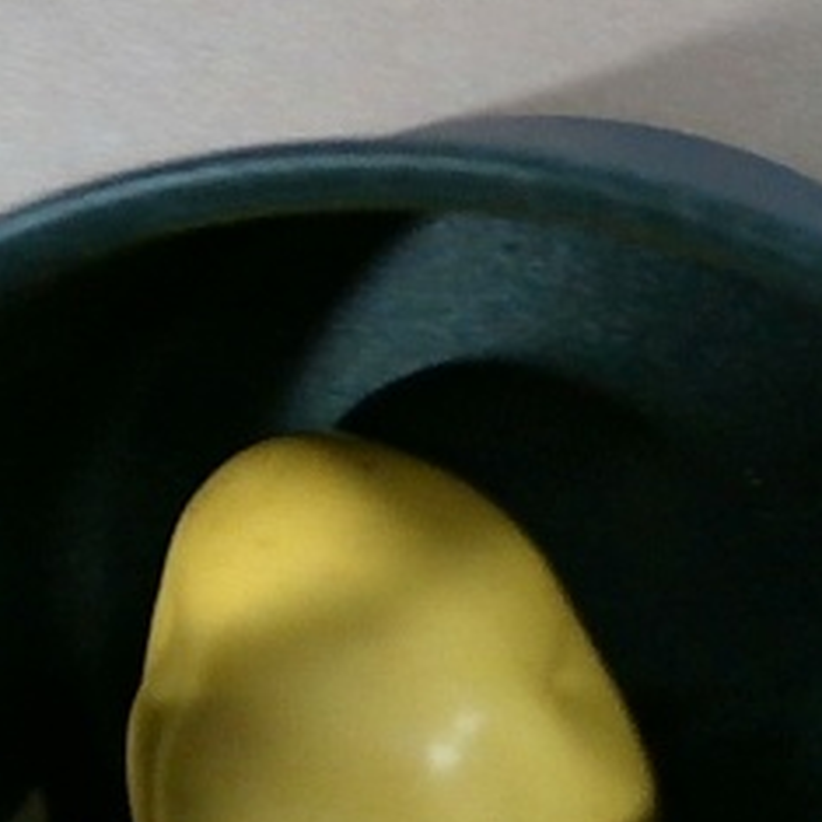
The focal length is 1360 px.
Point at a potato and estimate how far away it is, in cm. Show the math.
Pixel: (393, 788)
Endpoints: (127, 792), (655, 792)
Size in the image = 655 - 127 = 528 px
Physical size ≈ 6.2 cm
Distance = focal length × physical size / size in the image = 1360 × 6.2 / 528 = 16.0 cm
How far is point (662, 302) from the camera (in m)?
0.184
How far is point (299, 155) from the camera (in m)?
0.110
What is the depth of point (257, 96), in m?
0.193
